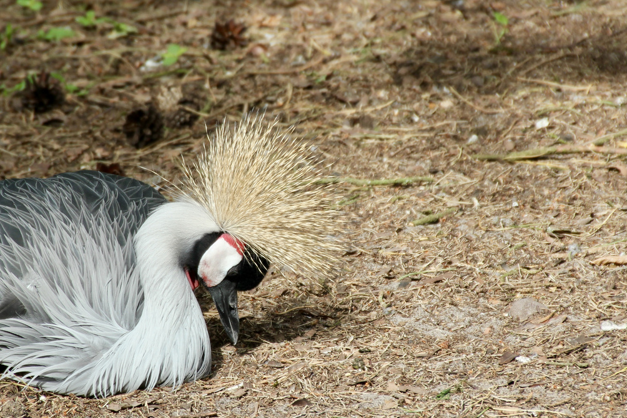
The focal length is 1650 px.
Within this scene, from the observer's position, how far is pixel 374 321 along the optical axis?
7.04m

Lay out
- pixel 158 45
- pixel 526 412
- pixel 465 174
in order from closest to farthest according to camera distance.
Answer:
1. pixel 526 412
2. pixel 465 174
3. pixel 158 45

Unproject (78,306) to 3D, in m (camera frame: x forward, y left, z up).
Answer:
(6.56, 0.94, -0.39)

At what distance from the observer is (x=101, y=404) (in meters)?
6.25

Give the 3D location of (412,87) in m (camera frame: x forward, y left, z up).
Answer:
(10.01, -0.60, 0.74)

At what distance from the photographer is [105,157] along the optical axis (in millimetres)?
9320

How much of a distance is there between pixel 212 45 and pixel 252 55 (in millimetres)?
318

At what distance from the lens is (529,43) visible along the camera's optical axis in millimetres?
10498

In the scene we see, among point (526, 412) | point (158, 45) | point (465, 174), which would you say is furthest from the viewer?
point (158, 45)

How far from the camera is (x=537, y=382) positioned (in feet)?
19.9

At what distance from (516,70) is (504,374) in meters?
4.15

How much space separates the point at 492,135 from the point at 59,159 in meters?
2.44

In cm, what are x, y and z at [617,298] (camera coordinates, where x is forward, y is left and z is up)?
(688, -127, -37)

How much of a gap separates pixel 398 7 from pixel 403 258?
4.11 m

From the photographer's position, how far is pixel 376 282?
7.53m

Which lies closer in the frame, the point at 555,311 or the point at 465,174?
the point at 555,311

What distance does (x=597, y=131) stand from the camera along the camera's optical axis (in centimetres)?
892

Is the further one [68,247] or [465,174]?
[465,174]

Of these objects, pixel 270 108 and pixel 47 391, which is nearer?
pixel 47 391

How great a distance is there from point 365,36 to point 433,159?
87.8 inches

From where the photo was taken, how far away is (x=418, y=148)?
29.9 ft

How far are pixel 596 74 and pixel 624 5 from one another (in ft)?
4.70

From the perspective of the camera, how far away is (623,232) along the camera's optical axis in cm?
762
